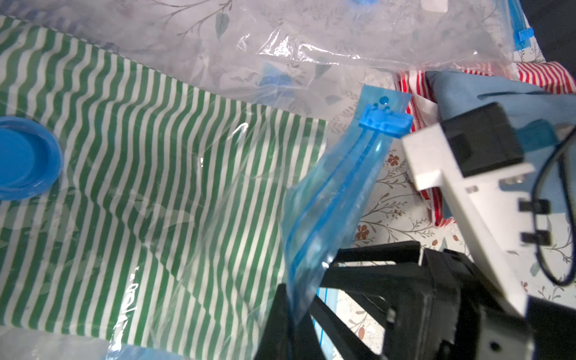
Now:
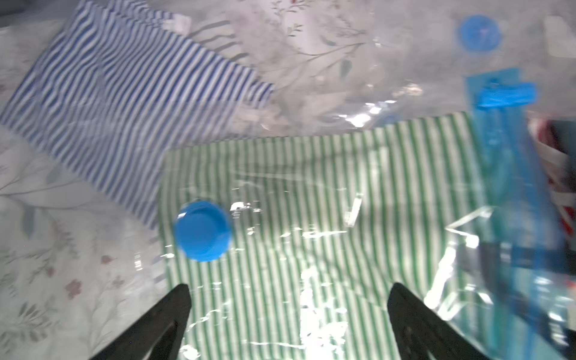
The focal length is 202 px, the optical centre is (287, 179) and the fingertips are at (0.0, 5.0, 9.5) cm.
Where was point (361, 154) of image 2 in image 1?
[224, 122]
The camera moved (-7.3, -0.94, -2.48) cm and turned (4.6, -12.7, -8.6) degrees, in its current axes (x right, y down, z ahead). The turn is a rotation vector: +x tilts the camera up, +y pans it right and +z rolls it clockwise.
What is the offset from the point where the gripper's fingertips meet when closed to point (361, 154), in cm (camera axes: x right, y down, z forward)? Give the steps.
Match in image 1: (224, 122)
Lens distortion: small
With the camera's turn undone = (224, 122) rotated by (-4.6, 12.7, 8.6) degrees = (279, 136)
Disparity in x = 279 - 361 = -82 px
Pixels from centre = 279 - 287 = -8 px
Depth = (focal length * move right - pixels from centre * move ahead) / disparity = (202 * (-7.3) - (-8) * (-2.48)) / (-82) = (-1474.6 - 19.84) / (-82) = -1494.44 / (-82) = 18.2 cm
Right of the camera ~ 6.7 cm
Down from the camera ~ -2.1 cm
Offset = (right, down, depth) - fingertips = (6.7, -2.1, 18.2) - (0.0, 5.0, 9.5) = (6.7, -7.1, 8.7) cm
Between the fingers? no
